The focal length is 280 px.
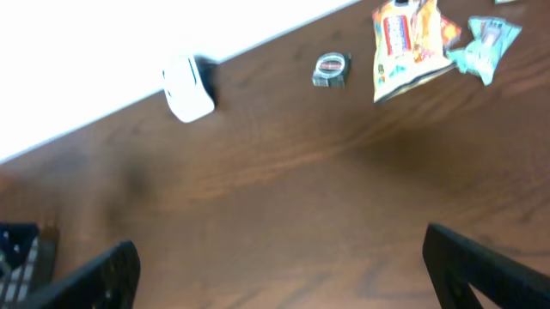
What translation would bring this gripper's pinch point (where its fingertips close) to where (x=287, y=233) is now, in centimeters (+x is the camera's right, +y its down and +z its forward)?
(2.5, 9.6, 36.1)

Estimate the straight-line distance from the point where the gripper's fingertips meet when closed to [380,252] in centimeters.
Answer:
35.5

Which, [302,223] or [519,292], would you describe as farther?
[302,223]

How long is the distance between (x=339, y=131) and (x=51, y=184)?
0.759m

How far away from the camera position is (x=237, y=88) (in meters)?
0.641

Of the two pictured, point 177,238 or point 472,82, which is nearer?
point 472,82

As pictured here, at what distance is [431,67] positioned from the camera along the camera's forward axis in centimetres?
42.8

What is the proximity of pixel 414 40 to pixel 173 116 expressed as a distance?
1.763ft

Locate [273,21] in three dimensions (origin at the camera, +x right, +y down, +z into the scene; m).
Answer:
(0.003, -0.301, 0.637)

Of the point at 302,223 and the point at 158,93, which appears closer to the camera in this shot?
the point at 302,223

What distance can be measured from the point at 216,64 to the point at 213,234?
0.424 m

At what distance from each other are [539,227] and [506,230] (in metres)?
0.034

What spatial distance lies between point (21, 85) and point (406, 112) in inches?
33.84

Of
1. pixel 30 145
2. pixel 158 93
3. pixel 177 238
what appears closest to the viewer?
pixel 177 238

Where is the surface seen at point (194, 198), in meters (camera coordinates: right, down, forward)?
(-0.154, 0.090, 0.553)

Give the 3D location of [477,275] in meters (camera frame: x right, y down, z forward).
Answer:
(0.051, 0.031, 0.069)

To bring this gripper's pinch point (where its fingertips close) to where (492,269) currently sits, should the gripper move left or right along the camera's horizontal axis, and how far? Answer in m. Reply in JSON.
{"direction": "right", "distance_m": 0.052}

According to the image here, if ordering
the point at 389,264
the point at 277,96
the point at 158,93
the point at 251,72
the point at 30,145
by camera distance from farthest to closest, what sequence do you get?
the point at 30,145
the point at 158,93
the point at 251,72
the point at 277,96
the point at 389,264

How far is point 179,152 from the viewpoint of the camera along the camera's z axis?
24.41 inches

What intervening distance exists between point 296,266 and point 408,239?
168 millimetres

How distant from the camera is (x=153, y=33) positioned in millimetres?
610

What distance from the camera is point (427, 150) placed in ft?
1.420

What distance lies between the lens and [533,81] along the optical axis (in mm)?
421

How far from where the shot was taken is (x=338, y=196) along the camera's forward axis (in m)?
0.453

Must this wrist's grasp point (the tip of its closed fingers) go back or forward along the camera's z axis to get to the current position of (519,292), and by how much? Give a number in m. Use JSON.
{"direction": "back", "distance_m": 0.037}

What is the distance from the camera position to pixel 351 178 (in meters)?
0.459

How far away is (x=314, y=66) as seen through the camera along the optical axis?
1.936 feet
